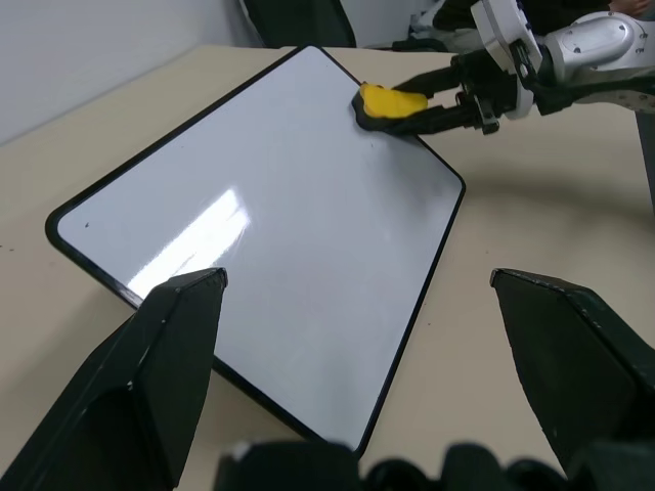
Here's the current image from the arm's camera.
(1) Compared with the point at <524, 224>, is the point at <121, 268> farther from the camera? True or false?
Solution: False.
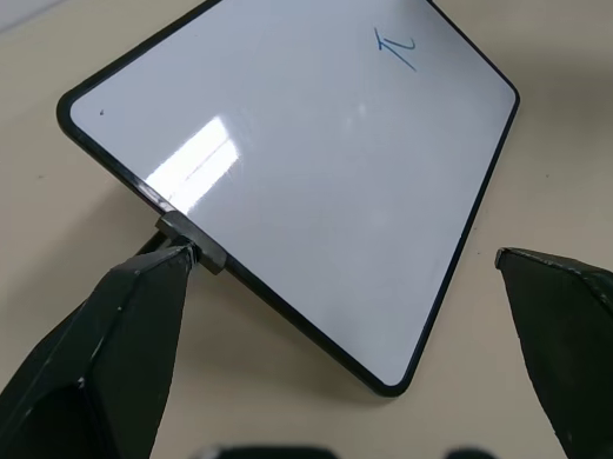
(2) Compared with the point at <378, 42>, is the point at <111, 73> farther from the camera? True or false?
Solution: False.
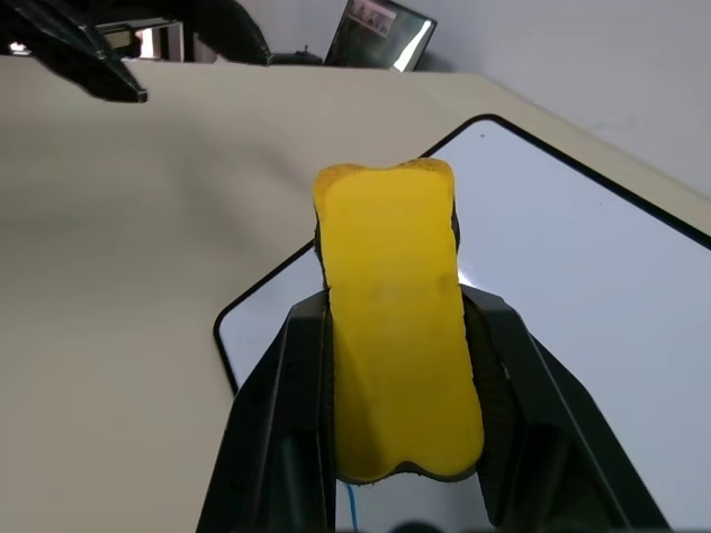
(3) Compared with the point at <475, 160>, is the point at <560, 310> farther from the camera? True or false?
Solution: False.
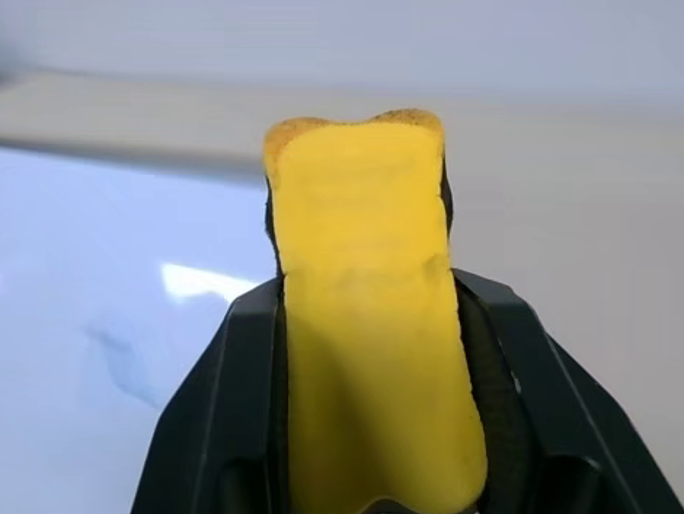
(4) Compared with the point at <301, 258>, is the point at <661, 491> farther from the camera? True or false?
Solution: False.
